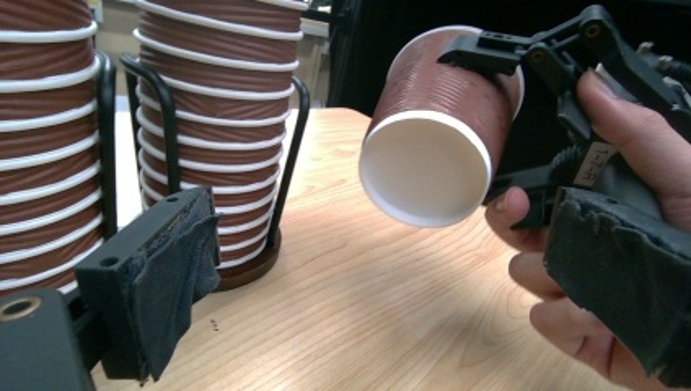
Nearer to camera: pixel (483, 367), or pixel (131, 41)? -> Pixel (483, 367)
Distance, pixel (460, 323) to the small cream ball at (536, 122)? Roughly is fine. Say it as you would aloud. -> Not in this picture
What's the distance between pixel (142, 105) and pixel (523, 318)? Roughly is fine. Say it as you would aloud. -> Thirty centimetres
